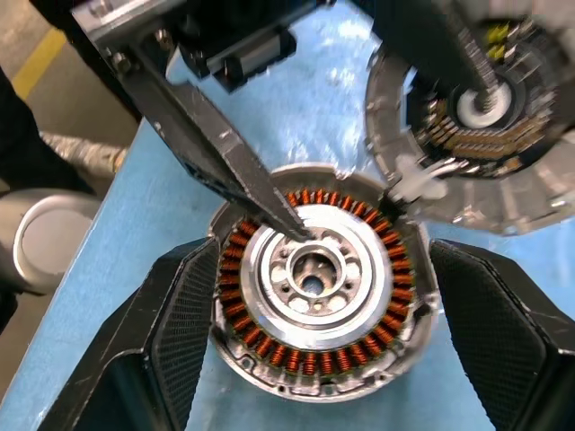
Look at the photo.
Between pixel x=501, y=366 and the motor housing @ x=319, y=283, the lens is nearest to pixel x=501, y=366.
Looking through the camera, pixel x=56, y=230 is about 29 cm away.
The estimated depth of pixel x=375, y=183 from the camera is 15 cm.
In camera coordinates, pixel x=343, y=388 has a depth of 12 cm.
